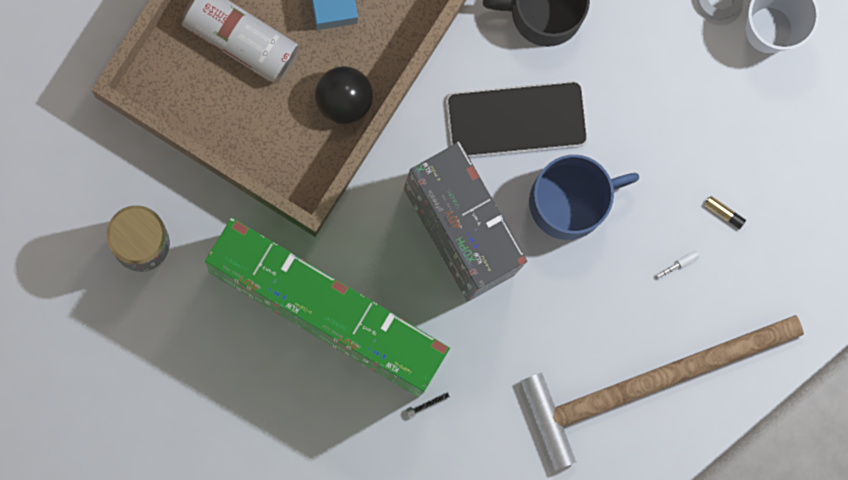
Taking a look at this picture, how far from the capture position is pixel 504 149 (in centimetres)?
369.7

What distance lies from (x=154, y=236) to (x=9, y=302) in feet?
0.722

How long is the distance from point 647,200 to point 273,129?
0.440 meters

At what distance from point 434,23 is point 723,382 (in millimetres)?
531

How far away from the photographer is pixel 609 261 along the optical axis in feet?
12.136

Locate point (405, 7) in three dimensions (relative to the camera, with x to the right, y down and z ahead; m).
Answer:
(-0.021, -0.270, 3.712)

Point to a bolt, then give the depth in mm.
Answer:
(426, 405), 3668 mm

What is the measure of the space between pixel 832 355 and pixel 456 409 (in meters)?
0.440

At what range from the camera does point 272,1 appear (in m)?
3.706

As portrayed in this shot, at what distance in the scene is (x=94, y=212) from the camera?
3681 mm

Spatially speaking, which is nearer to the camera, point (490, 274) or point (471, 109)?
point (490, 274)

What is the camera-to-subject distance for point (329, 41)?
370.5 cm

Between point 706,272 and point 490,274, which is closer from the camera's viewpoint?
point 490,274

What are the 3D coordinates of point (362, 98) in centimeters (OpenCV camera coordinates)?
(-7.0, -16.1, 364.2)

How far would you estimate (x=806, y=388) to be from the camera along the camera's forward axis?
14.582 feet

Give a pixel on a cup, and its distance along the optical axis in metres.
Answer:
(781, 24), 3.726 metres

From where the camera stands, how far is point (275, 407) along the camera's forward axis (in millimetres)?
3670

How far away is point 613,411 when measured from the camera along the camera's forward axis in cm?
368.5

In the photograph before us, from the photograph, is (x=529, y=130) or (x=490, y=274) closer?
(x=490, y=274)
